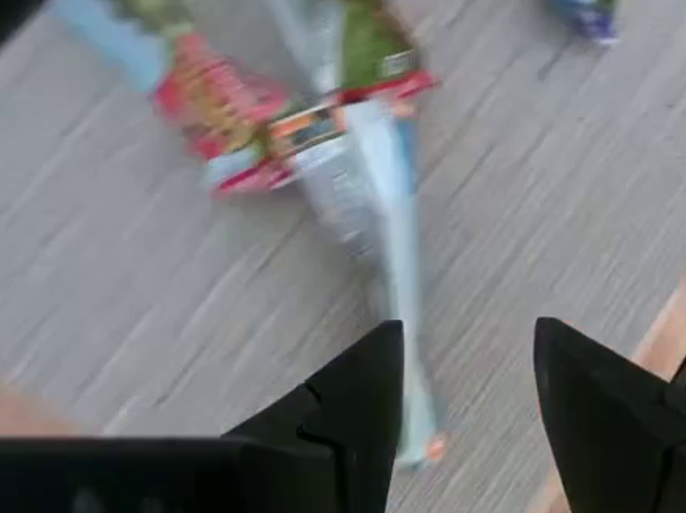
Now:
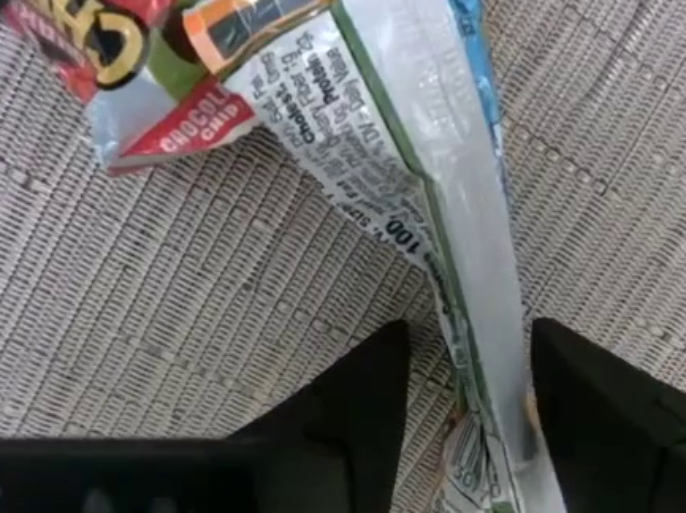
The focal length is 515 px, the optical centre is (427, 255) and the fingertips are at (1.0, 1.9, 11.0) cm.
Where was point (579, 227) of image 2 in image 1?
[462, 243]
